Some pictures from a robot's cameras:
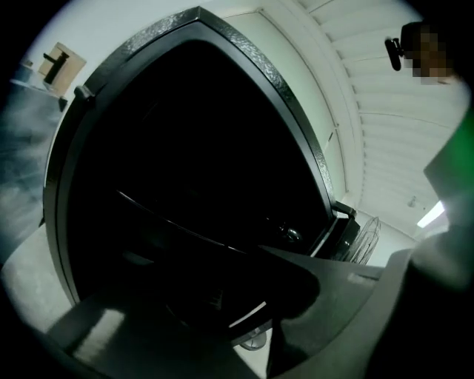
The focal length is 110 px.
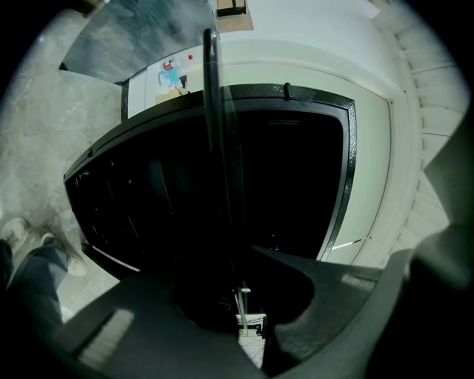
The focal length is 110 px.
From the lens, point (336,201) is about 12.9cm away.
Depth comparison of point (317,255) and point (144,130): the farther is point (317,255).
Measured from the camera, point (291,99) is 9.7cm away.
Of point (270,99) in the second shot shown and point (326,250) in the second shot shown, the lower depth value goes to point (270,99) in the second shot shown.
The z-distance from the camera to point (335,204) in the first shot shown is 15.4cm.
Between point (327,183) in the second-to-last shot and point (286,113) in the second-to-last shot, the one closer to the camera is point (286,113) in the second-to-last shot.
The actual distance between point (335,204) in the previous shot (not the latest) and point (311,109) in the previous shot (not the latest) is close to 117.5cm.
